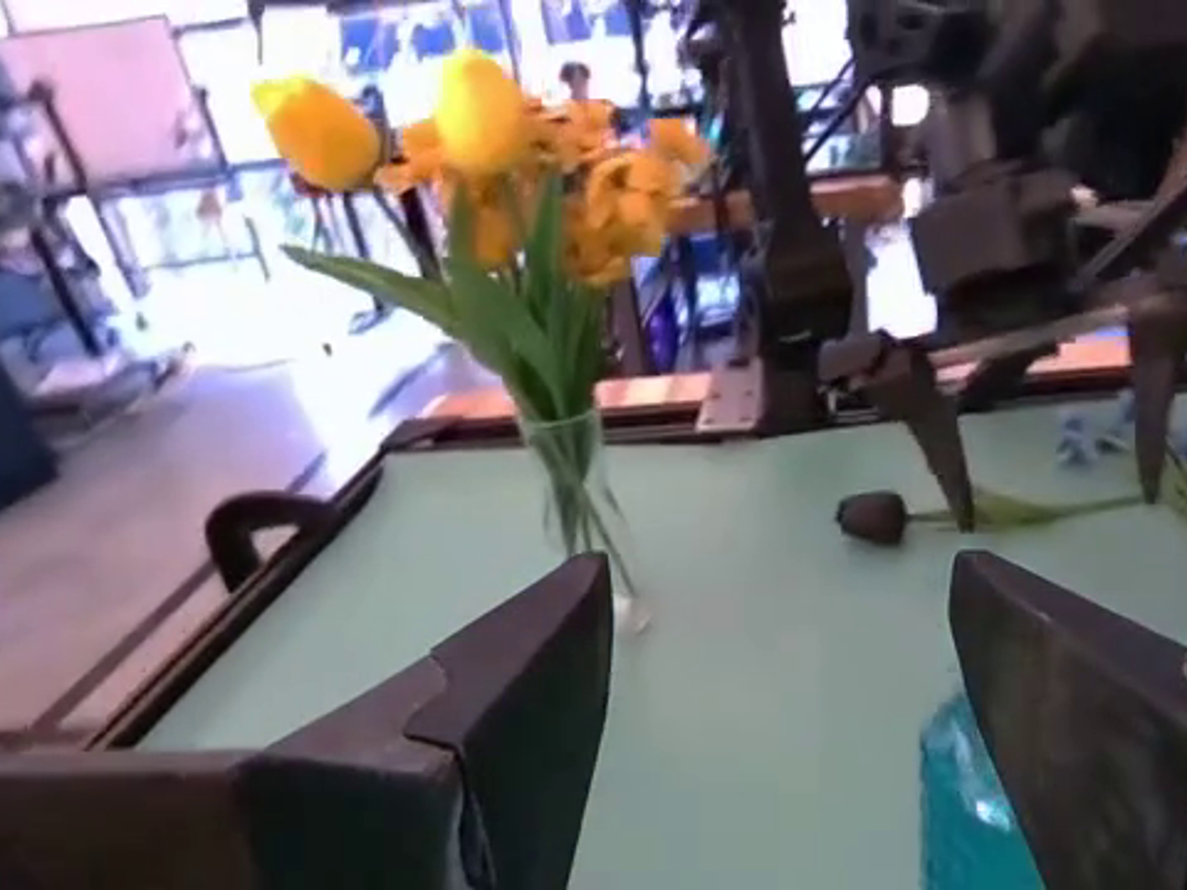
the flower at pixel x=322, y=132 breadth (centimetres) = 3.3
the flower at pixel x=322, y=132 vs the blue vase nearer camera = blue vase
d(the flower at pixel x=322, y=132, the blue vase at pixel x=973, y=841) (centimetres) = 31.9
